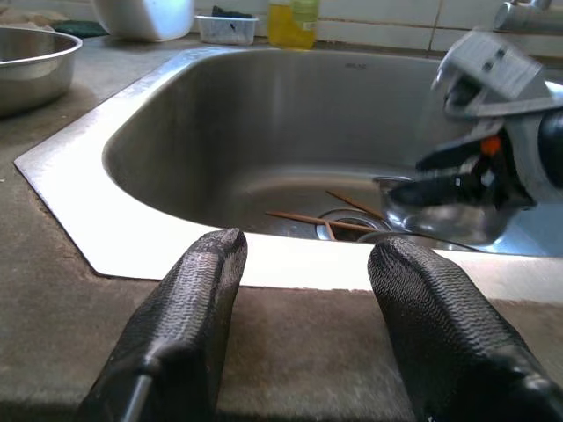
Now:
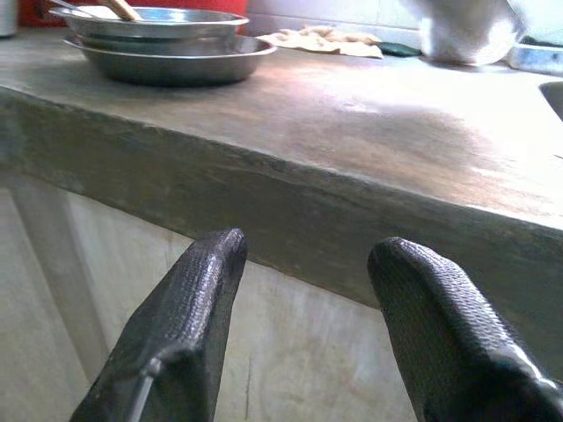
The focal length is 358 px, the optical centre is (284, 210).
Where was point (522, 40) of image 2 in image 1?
[211, 11]
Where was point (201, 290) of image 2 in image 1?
on the gripper
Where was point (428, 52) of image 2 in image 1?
[105, 30]
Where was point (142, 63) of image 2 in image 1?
out of view
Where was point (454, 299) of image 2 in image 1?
on the gripper
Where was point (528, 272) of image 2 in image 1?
out of view
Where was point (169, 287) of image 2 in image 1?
on the gripper
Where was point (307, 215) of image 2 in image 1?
out of view
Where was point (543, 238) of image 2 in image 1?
out of view
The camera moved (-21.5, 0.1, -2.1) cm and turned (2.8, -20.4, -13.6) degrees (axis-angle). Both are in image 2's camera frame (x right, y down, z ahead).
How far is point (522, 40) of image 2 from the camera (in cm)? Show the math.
Match in image 1: (211, 11)
Lens distortion: small
With the camera's turn undone = (211, 11) rotated by (-2.8, 20.4, 13.6) degrees = (385, 34)
Shift in x = 385 − 522 = -137 px
Pixels from centre = 385 − 284 = 101 px
Depth = (focal length × move right − pixels from centre × move ahead) ÷ shift = (358 × (-21.5) − 101 × (-2.1)) ÷ (-137) = (-7697 − (-212.1)) ÷ (-137) = -7484.9 ÷ (-137) = 54.6 cm
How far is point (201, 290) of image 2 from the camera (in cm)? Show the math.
Match in image 1: it moves with the camera, so can't triangulate
Depth ≈ 6.7 cm
